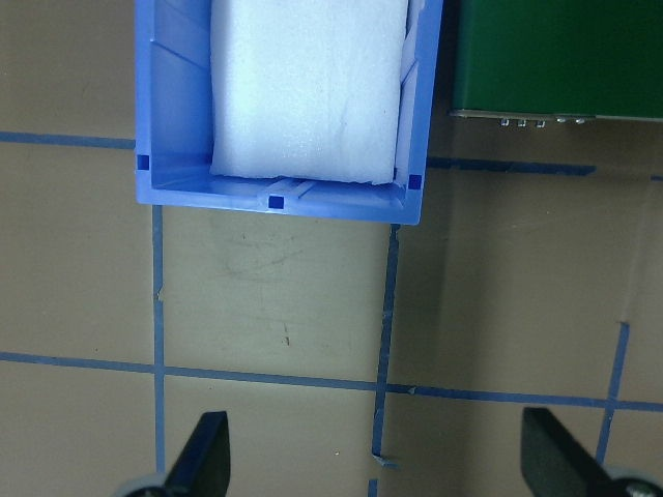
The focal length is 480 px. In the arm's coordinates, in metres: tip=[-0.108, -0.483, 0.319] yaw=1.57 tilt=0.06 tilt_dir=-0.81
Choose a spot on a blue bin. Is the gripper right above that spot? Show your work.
Blue bin: pixel (173, 82)
Spot straight below the gripper: (363, 256)
Gap right in the image ≈ -0.140 m
Gap up in the image ≈ 0.153 m
Image right, in the arm's axes = (cos(yaw), sin(yaw)) = (cos(1.57), sin(1.57)) = (0.001, 1.000)
Image up, in the arm's axes = (-sin(yaw), cos(yaw)) = (-1.000, 0.001)
Move = gap right × image right + gap up × image up = -0.140 × (0.001, 1.000) + 0.153 × (-1.000, 0.001) = (-0.153, -0.140) m
New position = tip + move = (-0.108, -0.483) + (-0.153, -0.140) = (-0.261, -0.623) m
Length of the move = √((-0.153)² + (-0.140)²) = 0.207 m
Lined up (within 0.02 m)? 0.207 ≥ 0.02, so no
